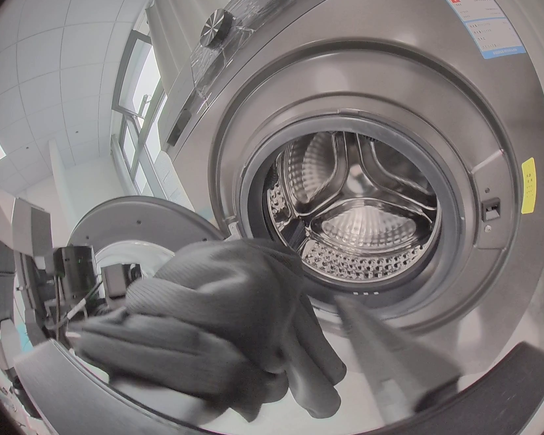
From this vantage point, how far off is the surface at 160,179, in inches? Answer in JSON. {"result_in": 86.7}
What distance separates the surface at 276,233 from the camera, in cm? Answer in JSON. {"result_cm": 36.4}
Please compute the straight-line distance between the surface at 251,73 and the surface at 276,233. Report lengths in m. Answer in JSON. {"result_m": 0.289}
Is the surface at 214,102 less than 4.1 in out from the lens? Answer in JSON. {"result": false}
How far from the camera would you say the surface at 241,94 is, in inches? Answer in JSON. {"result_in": 7.2}
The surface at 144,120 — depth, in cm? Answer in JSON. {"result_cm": 178.8}
